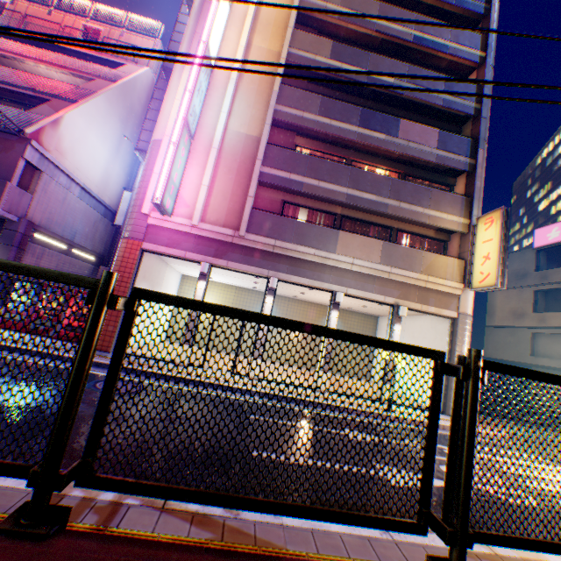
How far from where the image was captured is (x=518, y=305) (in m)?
20.8

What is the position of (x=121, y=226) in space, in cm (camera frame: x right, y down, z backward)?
(-956, -324, -1686)

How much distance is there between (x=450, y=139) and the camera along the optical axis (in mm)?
13805

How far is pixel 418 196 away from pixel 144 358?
45.4 feet

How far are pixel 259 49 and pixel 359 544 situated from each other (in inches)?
686

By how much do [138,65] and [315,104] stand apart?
13.3 meters

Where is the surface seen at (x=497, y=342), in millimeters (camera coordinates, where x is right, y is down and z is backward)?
(16883, 4809, -21828)

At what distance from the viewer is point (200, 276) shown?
38.0 ft

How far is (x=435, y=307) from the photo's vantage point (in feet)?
41.5

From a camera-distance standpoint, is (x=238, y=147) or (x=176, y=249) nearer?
(x=176, y=249)

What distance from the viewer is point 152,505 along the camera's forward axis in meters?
3.14

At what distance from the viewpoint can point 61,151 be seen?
486 inches

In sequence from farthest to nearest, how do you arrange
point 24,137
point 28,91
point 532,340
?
point 532,340, point 28,91, point 24,137

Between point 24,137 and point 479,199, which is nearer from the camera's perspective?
point 24,137

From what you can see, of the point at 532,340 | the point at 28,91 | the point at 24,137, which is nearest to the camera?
the point at 24,137

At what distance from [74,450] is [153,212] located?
9.22 m

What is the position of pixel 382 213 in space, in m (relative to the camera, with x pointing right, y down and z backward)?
(5.03, -3.30, -13.80)

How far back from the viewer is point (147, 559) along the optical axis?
52.3 inches

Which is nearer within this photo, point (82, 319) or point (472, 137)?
point (82, 319)

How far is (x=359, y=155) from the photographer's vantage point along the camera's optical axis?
47.9 ft

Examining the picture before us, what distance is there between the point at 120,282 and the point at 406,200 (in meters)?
12.9

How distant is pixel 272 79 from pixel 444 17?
11.7 meters

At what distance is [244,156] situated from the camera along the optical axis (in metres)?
12.5
